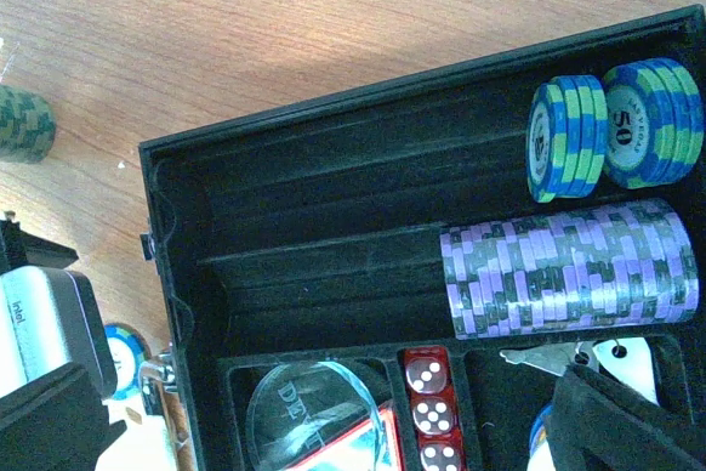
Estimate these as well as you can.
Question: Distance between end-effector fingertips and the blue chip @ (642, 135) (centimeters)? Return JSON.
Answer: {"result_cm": 12.8}

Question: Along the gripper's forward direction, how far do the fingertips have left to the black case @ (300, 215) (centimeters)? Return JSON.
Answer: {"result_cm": 11.6}

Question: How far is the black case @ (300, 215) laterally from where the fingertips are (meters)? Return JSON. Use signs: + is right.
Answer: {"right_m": -0.011}

